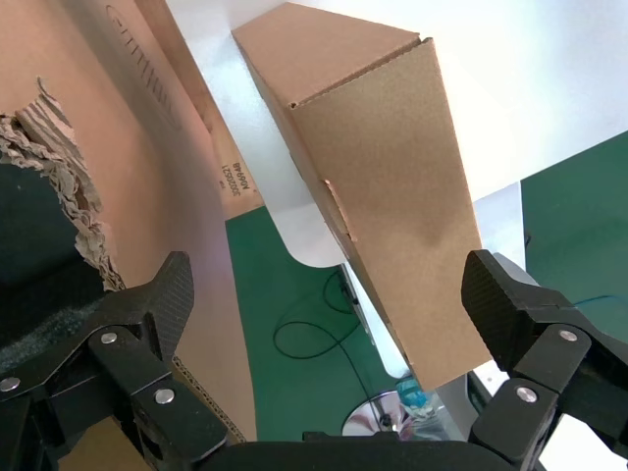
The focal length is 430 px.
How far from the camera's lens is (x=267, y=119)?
0.380 m

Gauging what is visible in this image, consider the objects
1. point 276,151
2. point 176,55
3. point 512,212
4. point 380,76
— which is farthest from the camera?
point 512,212

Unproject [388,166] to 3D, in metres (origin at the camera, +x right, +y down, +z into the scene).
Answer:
(0.028, -0.026, 0.163)

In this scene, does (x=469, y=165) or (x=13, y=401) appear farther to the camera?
(x=469, y=165)

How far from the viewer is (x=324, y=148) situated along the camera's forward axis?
15.3cm

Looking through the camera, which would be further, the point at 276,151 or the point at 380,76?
the point at 276,151

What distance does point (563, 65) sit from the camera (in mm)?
428

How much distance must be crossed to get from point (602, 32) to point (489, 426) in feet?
1.578

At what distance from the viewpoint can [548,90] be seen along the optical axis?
43.8 cm

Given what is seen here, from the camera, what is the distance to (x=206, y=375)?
0.248 meters

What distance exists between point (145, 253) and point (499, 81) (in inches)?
14.33

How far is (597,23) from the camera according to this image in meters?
0.417

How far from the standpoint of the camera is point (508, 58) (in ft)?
1.348

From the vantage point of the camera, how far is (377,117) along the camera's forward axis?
0.152 metres

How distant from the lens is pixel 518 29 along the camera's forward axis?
40.0 centimetres

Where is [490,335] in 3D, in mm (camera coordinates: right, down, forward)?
(57, 32, 140)

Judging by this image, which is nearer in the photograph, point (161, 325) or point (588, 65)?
point (161, 325)

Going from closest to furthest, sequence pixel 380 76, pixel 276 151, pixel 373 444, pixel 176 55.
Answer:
pixel 373 444
pixel 380 76
pixel 276 151
pixel 176 55

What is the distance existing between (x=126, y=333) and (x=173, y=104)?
1.842 ft

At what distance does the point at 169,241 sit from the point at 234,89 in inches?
5.74

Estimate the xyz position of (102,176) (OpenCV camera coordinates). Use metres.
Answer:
(-0.121, -0.034, 0.238)

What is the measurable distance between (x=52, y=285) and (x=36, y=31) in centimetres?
26.5

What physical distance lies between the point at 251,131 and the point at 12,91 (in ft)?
0.713
